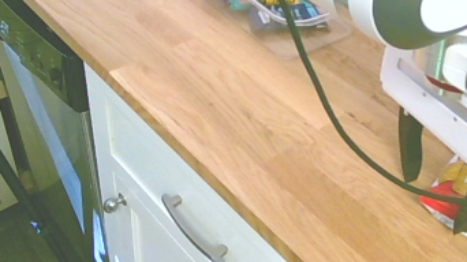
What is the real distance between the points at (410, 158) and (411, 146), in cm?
1.7
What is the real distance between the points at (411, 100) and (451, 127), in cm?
5.9
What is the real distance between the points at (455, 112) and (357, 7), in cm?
17.1
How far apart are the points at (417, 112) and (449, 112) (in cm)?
5.1
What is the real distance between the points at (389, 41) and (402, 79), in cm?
18.5
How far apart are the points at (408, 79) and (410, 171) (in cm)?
11.7
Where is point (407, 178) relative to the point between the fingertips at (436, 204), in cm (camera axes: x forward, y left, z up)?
2.6, 2.3, 2.3
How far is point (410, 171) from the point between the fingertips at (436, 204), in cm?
4.4
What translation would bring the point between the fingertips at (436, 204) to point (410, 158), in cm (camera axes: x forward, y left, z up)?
1.2, 2.4, 4.6
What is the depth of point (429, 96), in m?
0.503
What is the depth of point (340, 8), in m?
0.388
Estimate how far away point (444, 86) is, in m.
0.463
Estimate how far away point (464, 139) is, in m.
0.468
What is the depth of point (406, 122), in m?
0.564
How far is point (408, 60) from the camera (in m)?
0.527
